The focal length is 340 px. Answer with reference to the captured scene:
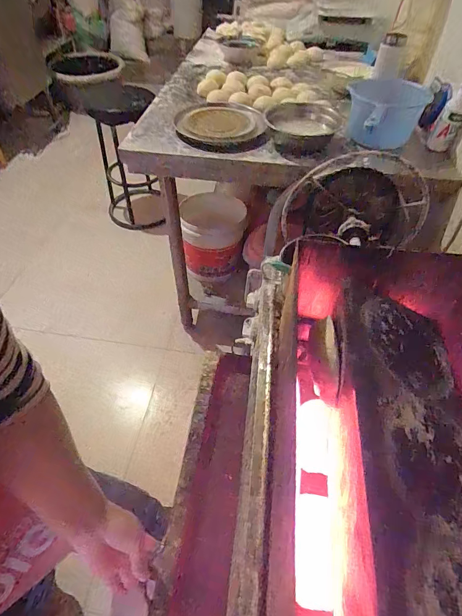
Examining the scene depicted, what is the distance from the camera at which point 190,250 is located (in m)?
1.30

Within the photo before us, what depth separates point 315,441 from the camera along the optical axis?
2.079 ft

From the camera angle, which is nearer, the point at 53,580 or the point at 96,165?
the point at 53,580

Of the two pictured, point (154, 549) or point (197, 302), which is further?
point (197, 302)

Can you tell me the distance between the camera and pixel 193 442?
60.1cm

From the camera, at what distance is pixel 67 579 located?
910mm

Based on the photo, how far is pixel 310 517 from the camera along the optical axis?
569mm

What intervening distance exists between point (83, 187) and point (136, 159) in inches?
57.68

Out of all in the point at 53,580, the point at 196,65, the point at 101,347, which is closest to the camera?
the point at 53,580

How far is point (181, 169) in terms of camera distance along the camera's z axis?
82.6 cm

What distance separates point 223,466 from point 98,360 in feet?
2.93

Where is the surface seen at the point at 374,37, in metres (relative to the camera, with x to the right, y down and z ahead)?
(0.453, -0.853, 1.085)

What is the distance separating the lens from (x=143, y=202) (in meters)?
2.08

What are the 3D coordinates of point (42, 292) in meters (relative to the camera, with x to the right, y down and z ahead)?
(-0.793, -0.066, 1.445)

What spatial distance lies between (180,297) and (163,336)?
173 mm

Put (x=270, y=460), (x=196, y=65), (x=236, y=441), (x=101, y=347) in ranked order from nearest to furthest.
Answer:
(x=270, y=460) → (x=236, y=441) → (x=196, y=65) → (x=101, y=347)

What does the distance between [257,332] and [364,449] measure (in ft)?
1.13

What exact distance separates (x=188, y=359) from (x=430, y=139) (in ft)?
3.34

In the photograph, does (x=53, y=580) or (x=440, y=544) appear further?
(x=53, y=580)

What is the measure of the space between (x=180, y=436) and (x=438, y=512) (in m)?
0.91

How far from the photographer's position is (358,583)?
0.31 meters

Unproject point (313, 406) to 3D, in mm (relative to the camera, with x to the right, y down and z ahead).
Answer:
(159, 190, 663)

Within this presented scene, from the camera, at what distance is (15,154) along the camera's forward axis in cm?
216.3
